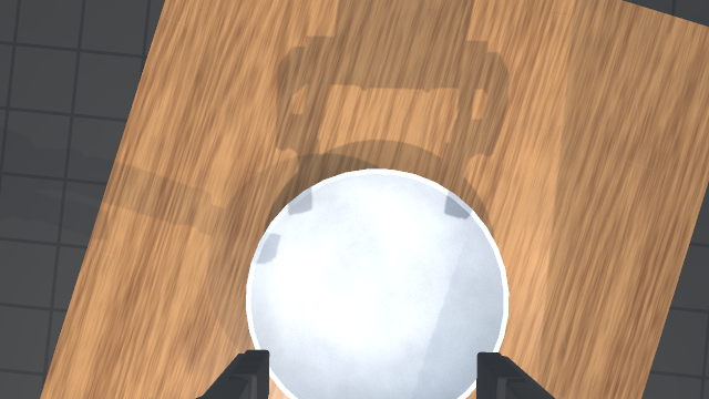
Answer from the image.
end effector advance needed to reach the bowl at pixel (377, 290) ... 0.122 metres
the spot at pixel (479, 321) distance (gripper tips) ... 0.126 metres
hand-frame displacement to the spot at pixel (33, 36) ... left 0.223 metres / up 0.173 metres / forward 0.135 metres
